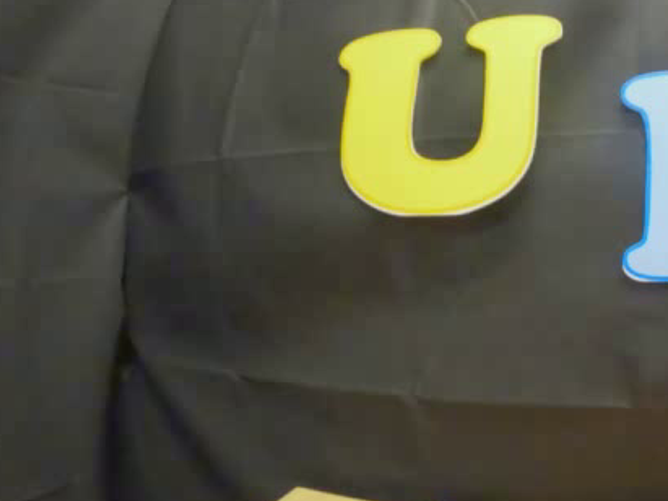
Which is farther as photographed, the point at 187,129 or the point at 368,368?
the point at 187,129

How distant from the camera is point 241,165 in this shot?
2.962 feet

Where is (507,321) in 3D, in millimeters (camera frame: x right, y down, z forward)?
(223, 105, 640)

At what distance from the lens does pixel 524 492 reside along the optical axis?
61.9cm

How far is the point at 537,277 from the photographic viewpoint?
24.48 inches

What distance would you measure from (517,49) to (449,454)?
0.661 metres

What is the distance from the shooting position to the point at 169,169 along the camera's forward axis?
3.341 feet

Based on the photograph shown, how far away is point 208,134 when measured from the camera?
966mm

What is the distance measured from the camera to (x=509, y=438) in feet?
2.074

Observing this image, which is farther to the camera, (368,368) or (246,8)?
(246,8)

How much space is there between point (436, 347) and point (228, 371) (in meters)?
0.404

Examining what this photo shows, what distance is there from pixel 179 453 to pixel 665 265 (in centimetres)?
98.5

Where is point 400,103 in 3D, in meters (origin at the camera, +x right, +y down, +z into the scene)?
(0.085, -0.245, 0.749)

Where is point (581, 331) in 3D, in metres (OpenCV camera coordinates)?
(0.305, 0.116, 0.588)

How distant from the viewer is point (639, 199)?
0.554 metres

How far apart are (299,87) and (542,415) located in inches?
27.35

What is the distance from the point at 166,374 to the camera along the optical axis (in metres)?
0.996

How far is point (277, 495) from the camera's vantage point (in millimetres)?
858

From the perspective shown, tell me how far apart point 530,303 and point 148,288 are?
76.3cm

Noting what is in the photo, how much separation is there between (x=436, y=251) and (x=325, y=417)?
0.344 m

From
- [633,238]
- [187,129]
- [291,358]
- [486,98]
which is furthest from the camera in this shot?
[187,129]

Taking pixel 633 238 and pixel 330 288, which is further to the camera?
pixel 330 288

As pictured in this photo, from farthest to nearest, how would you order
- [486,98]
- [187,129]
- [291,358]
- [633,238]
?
1. [187,129]
2. [291,358]
3. [486,98]
4. [633,238]
